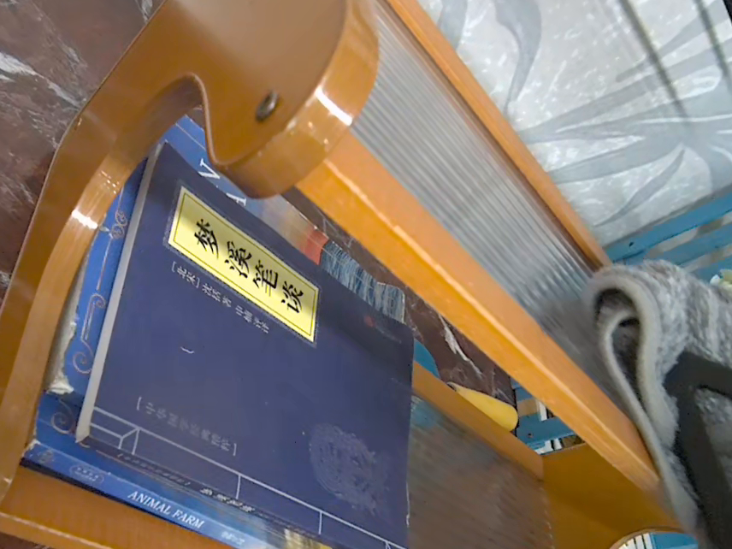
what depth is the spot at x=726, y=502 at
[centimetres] About 23.7 centimetres from the camera.
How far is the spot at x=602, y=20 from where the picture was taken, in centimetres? The depth is 53.6 centimetres.
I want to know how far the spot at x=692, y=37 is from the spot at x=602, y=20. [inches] 3.0 inches or so.
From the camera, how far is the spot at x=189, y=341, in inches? The depth is 8.6 inches.
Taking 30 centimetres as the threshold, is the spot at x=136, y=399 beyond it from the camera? No
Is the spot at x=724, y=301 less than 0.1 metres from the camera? No
